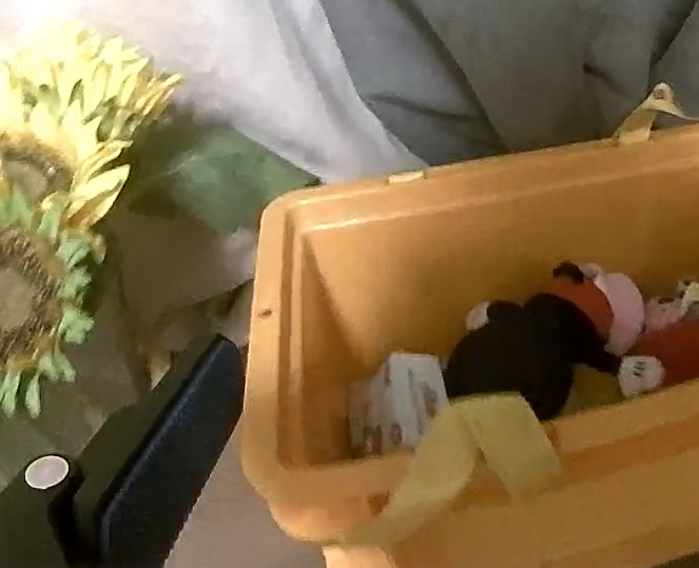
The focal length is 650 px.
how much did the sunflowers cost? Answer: i can't tell their price from a photo.
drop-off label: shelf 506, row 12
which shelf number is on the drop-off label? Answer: shelf 506
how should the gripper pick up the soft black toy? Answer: gently, around its body
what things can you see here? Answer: an orange bin with yellow straps, a black plush toy and a small whitish box inside it, something red beside the toy, sunflowers, grey and white fabric, and part of a dark gripper.
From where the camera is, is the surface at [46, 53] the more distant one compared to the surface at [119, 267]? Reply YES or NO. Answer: NO
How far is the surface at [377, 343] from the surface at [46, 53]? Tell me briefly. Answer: Around 0.251 m.
